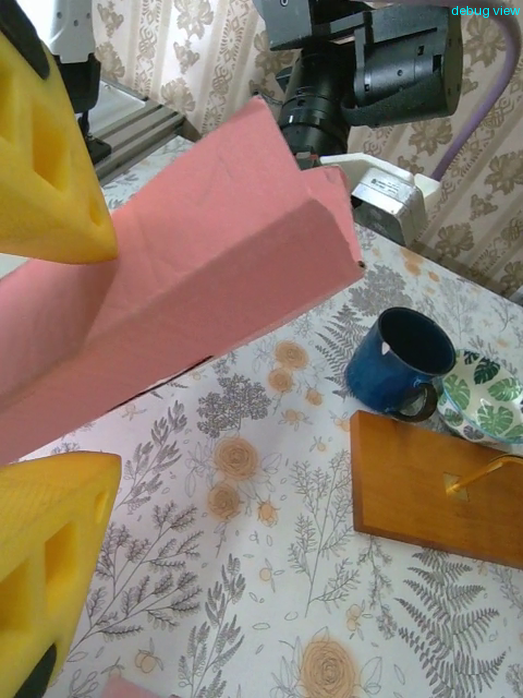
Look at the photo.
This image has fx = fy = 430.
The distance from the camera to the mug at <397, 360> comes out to forty-one centimetres.
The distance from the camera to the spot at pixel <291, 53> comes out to sixty-six centimetres.
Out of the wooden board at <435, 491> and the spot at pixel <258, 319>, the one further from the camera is the wooden board at <435, 491>.
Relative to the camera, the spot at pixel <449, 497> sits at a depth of forty-one centimetres.
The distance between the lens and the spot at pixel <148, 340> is eleven centimetres.
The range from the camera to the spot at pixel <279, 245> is nine centimetres.
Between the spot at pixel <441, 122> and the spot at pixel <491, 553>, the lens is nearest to the spot at pixel <491, 553>.
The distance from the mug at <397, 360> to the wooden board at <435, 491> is thirteen centimetres.
